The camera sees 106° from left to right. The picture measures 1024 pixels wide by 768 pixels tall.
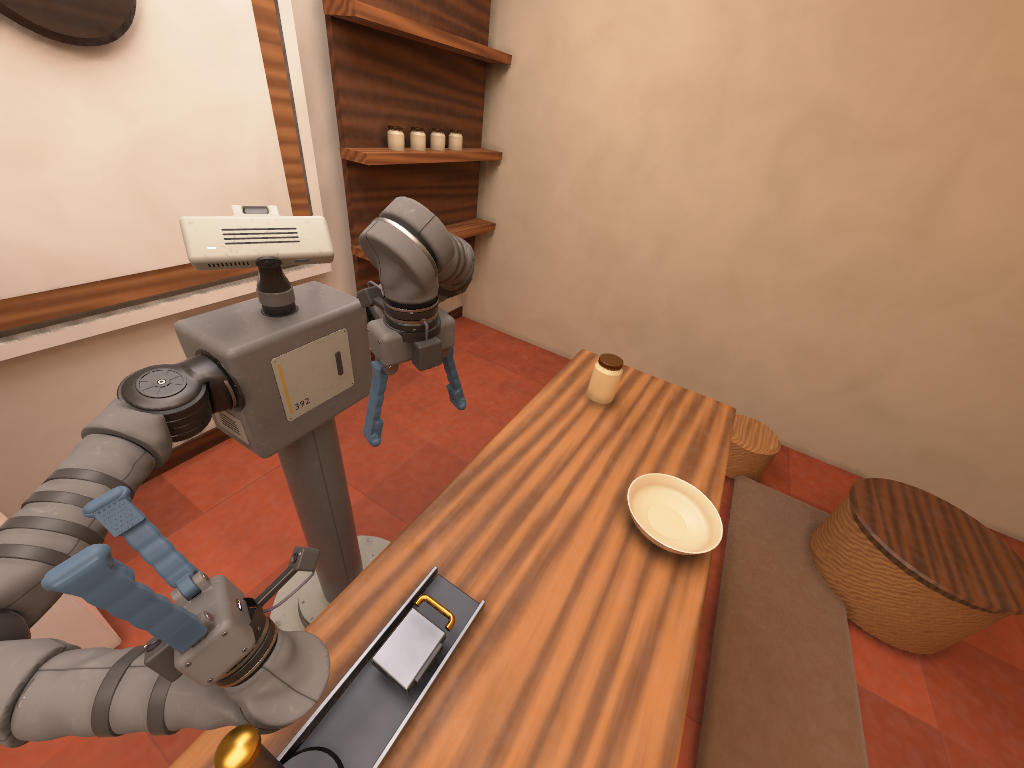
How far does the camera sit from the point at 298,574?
1.581 metres

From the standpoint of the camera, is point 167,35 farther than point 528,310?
No

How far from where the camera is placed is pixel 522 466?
1.072 m

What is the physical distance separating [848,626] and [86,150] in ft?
11.508

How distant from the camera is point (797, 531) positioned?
6.732 feet

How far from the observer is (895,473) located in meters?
2.467

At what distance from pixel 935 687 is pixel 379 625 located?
2312mm

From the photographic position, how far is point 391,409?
253.4cm

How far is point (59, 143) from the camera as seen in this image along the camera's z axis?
121.5 centimetres

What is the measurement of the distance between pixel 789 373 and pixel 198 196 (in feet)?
10.890

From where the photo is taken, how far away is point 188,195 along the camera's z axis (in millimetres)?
1541

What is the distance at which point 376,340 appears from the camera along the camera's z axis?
0.444 m

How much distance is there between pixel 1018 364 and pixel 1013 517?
3.274 ft

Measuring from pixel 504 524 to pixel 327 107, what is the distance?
7.263 ft

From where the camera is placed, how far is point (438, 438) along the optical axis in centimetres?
237.3

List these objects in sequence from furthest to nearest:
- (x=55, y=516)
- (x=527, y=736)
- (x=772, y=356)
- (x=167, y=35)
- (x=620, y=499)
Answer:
(x=772, y=356) > (x=167, y=35) > (x=620, y=499) > (x=527, y=736) > (x=55, y=516)

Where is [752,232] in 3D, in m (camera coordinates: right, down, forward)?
(1.430, -0.901, 2.284)

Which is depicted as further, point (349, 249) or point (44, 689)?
point (349, 249)

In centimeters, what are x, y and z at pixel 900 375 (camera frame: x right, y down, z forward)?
(225.6, -4.9, 223.0)

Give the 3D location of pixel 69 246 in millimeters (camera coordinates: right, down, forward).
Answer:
(-1520, -472, 1319)

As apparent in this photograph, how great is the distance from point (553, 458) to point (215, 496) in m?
1.767

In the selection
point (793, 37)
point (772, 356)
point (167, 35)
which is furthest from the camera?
point (772, 356)

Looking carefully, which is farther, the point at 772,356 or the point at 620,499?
the point at 772,356
